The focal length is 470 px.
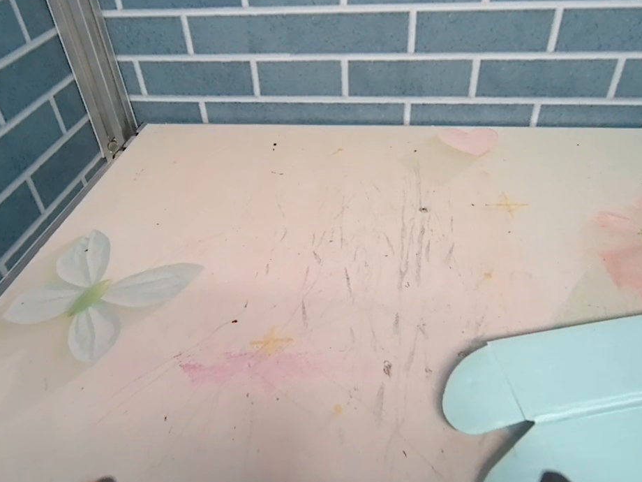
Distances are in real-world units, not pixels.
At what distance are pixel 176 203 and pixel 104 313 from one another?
0.109 metres

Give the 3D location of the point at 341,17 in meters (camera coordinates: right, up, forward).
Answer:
(0.019, 0.195, 0.433)

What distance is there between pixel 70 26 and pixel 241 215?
10.32 inches

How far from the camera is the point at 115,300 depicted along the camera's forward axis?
30.1cm

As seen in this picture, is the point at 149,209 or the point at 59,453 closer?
the point at 59,453

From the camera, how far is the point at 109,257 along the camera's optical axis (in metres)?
0.332

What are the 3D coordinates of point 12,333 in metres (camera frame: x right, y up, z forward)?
(-0.186, -0.051, 0.287)

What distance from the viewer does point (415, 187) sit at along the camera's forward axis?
369 mm

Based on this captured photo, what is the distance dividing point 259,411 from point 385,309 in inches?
3.57

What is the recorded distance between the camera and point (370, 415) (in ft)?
0.758

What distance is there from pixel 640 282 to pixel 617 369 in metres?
0.070

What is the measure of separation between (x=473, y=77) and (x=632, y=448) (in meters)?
0.332

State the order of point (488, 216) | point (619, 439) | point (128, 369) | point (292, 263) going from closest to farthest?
point (619, 439)
point (128, 369)
point (292, 263)
point (488, 216)

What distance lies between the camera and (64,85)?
45.5 centimetres

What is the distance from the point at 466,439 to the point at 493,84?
338 millimetres

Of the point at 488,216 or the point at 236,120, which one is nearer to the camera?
the point at 488,216

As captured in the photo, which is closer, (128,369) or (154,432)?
(154,432)

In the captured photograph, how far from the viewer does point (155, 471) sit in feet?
0.716

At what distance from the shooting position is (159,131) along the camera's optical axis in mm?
466

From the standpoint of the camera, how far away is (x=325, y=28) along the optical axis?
440 millimetres

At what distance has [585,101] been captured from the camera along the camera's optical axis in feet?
1.467

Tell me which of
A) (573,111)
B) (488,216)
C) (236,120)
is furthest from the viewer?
(236,120)

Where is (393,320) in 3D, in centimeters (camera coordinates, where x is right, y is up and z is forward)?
(4.2, -4.3, 27.3)
